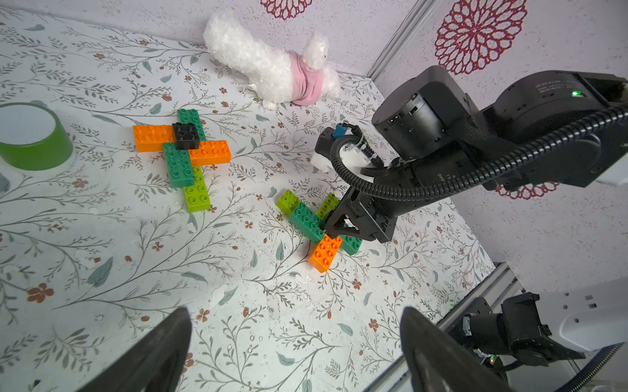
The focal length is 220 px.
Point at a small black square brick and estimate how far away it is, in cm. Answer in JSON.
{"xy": [185, 136], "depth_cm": 32.4}
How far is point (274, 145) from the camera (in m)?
0.459
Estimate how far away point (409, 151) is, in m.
0.216
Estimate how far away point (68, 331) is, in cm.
22.3
